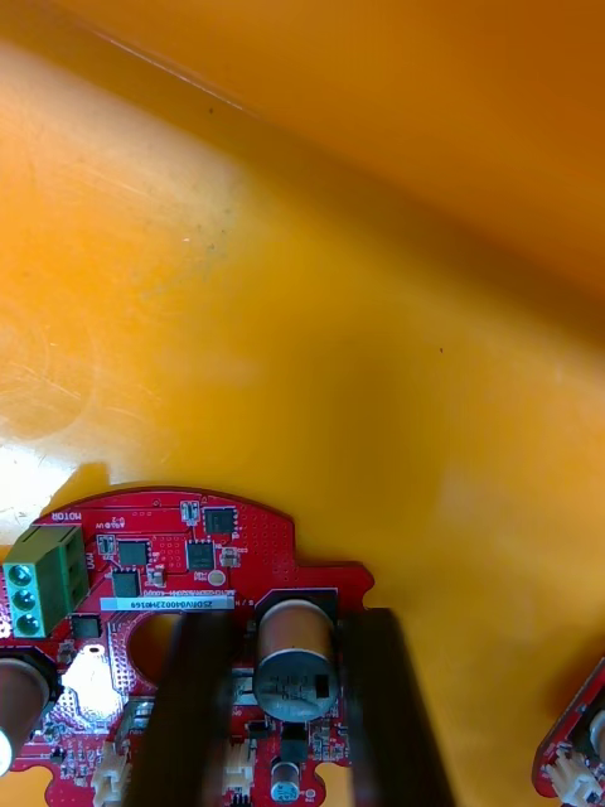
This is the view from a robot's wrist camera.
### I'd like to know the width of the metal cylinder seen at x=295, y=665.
1.4cm.

